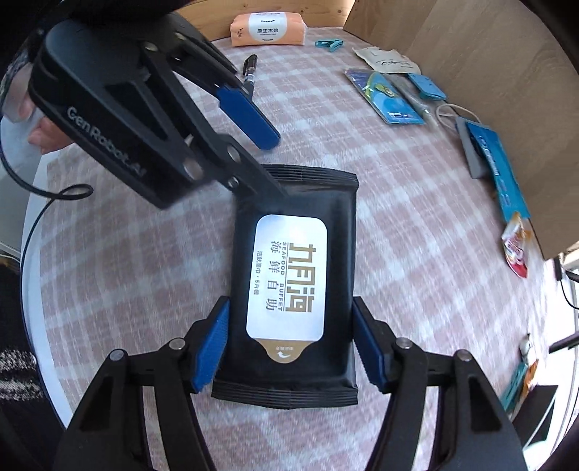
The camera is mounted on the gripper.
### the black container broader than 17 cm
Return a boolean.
False

